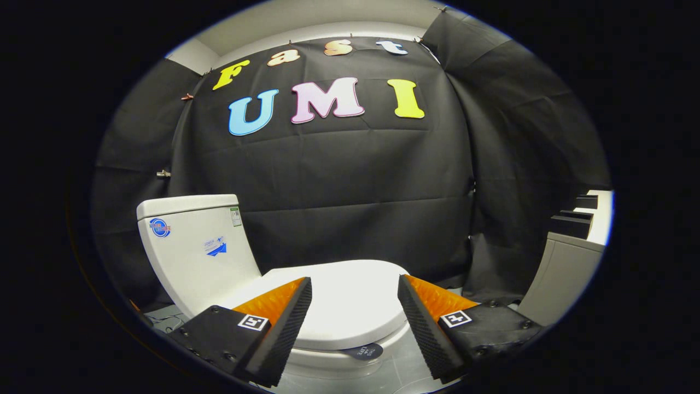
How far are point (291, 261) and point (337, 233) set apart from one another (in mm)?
278

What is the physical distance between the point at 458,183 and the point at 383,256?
56.7 cm

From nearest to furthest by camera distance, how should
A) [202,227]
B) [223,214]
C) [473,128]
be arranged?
1. [202,227]
2. [223,214]
3. [473,128]

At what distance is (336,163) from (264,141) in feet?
1.30

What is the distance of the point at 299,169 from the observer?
77.9cm

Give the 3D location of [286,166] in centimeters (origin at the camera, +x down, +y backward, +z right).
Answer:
(-20.0, -77.4, -31.6)

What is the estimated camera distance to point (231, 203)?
0.48 m

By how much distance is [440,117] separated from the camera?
0.77 meters

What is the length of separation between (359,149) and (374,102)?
1.047 feet

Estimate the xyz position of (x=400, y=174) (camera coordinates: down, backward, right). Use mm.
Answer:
(-159, -801, 213)

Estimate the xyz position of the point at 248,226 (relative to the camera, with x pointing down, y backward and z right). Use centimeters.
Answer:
(12.7, -76.8, -52.0)

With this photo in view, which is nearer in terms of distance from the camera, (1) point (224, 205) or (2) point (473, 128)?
(1) point (224, 205)

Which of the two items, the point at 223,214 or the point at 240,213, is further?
the point at 240,213

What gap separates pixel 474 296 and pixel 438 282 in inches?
9.70

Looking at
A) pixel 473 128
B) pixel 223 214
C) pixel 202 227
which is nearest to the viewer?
pixel 202 227

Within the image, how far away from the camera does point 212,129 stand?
29.08 inches

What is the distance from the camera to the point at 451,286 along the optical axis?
824 mm

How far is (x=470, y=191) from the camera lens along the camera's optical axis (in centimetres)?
81.2

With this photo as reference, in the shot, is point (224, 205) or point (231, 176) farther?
point (231, 176)

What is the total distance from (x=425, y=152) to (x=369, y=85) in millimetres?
517

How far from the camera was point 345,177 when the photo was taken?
79.0cm

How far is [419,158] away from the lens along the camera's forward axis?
795 millimetres

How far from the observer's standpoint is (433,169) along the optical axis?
2.607 ft
